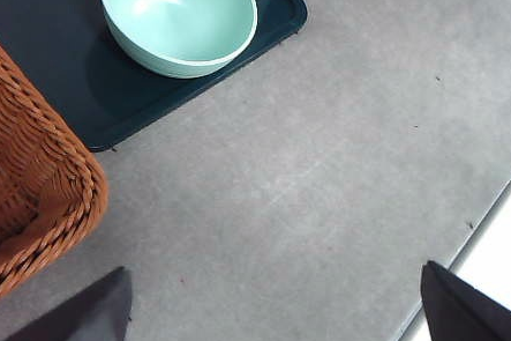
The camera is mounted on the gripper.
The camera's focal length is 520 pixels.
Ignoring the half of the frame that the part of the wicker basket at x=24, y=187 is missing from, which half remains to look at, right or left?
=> left
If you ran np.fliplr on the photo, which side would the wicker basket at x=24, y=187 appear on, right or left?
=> right
